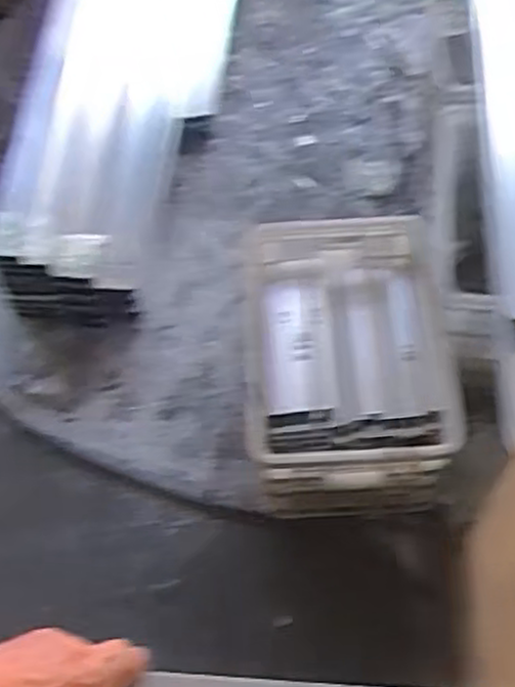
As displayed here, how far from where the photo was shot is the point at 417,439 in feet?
4.501

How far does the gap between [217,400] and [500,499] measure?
67.1 cm

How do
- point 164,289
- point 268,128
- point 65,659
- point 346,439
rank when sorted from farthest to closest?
point 268,128 > point 164,289 > point 346,439 > point 65,659

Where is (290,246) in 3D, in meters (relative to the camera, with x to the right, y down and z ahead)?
(0.065, -0.189, 1.607)

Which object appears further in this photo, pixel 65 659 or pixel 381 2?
pixel 381 2

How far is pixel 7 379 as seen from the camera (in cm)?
166.3

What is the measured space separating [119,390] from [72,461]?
166mm

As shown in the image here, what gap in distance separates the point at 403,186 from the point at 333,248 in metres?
0.336

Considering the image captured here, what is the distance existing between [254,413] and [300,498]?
0.767 feet

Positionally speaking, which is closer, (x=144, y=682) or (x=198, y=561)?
(x=144, y=682)

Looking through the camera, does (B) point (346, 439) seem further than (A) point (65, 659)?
Yes

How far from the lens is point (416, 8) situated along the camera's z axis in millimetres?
2119

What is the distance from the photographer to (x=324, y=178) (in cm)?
191.7

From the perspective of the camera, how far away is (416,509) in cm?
147.3

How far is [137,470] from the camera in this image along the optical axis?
156.4 cm

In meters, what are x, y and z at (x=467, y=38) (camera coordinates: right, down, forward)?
(0.496, -0.717, 1.944)

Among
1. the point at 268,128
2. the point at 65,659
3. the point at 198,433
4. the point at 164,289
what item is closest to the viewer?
the point at 65,659

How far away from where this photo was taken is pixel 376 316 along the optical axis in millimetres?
1499

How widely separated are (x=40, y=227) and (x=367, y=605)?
0.966 metres

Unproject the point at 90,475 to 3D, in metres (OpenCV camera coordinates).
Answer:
(-0.321, 0.256, 1.571)

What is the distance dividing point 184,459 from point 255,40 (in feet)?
3.763

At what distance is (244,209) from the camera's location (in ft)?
6.285

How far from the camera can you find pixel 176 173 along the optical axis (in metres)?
1.974
